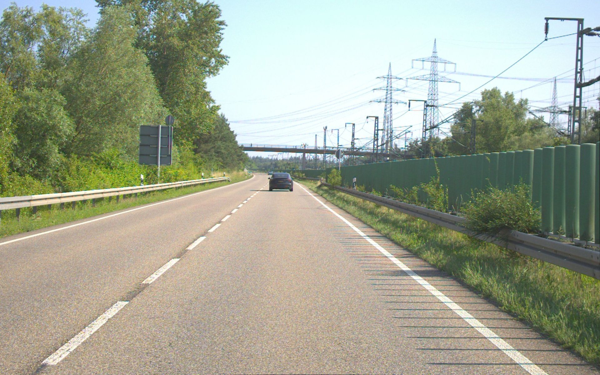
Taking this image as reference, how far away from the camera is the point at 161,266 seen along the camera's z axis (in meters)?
16.6

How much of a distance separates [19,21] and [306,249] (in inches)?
1867

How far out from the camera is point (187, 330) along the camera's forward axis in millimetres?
10253

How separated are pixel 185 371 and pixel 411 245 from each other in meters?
14.1

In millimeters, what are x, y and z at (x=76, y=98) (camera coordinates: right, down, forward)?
(-12613, -4794, 61011)

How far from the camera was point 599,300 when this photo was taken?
11.7m

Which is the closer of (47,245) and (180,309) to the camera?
(180,309)

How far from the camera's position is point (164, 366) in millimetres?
8381

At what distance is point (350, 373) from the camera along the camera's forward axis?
26.6ft

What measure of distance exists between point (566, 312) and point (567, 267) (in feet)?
7.87

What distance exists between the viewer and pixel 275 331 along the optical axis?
1026cm

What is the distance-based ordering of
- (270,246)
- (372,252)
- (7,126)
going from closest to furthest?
1. (372,252)
2. (270,246)
3. (7,126)

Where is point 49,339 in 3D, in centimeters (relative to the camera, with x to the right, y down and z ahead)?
(-220, 136, 946)

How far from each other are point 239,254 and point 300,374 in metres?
11.1

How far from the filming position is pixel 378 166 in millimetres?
45339

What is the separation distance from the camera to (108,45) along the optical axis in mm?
64032

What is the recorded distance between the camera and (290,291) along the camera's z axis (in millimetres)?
13427

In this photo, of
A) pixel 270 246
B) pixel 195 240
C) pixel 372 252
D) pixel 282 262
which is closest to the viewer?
pixel 282 262

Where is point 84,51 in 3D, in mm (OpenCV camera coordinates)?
(-13602, -8380, 68117)

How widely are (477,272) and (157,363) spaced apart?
24.4 ft

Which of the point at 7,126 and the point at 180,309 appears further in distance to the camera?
the point at 7,126

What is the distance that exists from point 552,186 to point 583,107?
30.4 m

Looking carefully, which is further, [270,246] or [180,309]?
[270,246]
